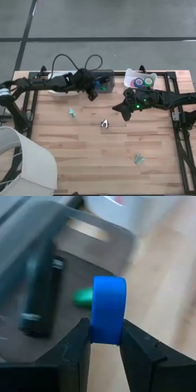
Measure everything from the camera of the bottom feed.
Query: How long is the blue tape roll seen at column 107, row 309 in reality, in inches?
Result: 1.4 in
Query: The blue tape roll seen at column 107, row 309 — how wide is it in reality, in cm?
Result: 1.7 cm
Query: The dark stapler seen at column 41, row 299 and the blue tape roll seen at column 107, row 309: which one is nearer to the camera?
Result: the blue tape roll
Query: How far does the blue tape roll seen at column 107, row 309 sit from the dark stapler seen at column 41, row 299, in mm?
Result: 148 mm
